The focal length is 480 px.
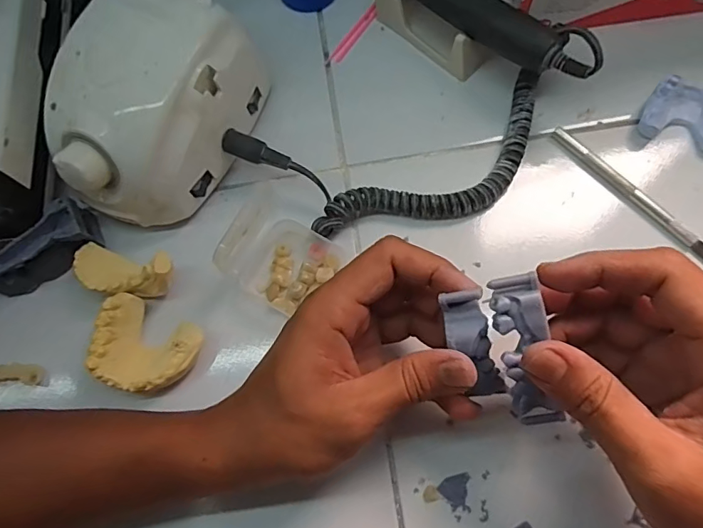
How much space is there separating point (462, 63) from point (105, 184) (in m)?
0.253

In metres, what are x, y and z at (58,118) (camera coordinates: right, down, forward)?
(-0.172, -0.085, 0.285)

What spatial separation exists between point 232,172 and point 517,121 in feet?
0.666

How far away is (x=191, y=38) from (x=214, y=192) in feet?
0.319

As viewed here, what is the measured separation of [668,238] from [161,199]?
1.082 ft

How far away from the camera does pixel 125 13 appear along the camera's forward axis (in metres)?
0.283

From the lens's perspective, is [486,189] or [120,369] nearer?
[120,369]

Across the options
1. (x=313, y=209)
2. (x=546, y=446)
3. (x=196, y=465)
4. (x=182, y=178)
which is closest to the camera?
(x=196, y=465)

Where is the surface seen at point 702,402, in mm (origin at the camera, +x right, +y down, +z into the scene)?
(136, 54, 182)

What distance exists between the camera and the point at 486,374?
238 mm

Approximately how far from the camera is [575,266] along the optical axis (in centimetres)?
20.5

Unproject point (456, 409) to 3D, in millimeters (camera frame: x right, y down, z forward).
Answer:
(55, 76, 246)

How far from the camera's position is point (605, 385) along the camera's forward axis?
7.62 inches

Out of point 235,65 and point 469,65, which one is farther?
point 469,65

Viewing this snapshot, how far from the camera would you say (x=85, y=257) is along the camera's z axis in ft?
1.011

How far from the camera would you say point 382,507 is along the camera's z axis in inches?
10.70

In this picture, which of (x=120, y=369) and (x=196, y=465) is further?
(x=120, y=369)

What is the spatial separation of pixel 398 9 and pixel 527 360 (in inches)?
10.92

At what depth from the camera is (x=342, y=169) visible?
13.46 inches

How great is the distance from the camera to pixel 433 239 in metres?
0.326

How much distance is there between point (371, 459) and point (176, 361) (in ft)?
0.428

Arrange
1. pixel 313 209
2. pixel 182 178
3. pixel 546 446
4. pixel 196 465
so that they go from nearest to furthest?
pixel 196 465 → pixel 546 446 → pixel 182 178 → pixel 313 209

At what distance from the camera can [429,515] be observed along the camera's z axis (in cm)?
26.9
